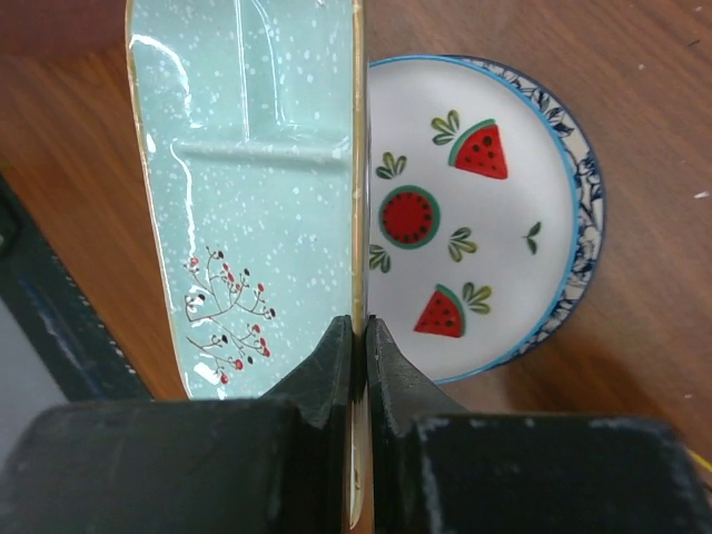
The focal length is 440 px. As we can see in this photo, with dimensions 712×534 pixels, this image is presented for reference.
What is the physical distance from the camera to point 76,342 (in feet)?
1.588

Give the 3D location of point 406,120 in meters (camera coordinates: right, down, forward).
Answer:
(0.027, -0.098, 0.278)

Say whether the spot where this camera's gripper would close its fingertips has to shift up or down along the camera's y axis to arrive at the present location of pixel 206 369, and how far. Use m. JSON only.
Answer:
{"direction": "down", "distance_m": 0.033}

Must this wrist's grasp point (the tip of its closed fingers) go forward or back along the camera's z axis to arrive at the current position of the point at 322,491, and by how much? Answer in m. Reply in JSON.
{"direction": "back", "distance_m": 0.091}

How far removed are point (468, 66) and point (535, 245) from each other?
11.1 cm

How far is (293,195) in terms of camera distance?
0.172m

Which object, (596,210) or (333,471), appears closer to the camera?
(333,471)

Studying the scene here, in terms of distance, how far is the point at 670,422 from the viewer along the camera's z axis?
0.934 ft

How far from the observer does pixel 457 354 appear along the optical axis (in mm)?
278

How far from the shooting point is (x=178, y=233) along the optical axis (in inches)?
8.21

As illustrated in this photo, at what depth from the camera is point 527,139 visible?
249 millimetres

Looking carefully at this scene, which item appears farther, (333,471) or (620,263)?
(620,263)

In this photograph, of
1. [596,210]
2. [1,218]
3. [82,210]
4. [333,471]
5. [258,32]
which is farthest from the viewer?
[1,218]

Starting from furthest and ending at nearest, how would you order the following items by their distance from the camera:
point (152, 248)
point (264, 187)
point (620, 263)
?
point (152, 248) → point (620, 263) → point (264, 187)

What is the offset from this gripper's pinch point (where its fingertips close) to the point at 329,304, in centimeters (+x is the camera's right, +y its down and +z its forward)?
(-1.3, -0.6, 2.6)

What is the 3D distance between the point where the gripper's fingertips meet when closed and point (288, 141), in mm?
74

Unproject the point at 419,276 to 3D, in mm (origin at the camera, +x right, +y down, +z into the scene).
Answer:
(36, 2, 288)

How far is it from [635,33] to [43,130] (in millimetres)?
543

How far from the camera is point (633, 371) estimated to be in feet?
0.946

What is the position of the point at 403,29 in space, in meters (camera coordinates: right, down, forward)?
(0.027, -0.174, 0.310)

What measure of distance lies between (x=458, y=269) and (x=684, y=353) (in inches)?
6.07

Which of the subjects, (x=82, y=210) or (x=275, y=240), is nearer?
(x=275, y=240)

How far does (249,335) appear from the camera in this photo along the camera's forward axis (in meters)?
0.212

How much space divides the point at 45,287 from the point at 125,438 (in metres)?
0.573

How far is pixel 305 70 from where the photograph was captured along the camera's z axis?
0.504 feet

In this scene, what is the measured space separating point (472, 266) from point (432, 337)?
53 mm

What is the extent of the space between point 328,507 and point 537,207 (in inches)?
8.92
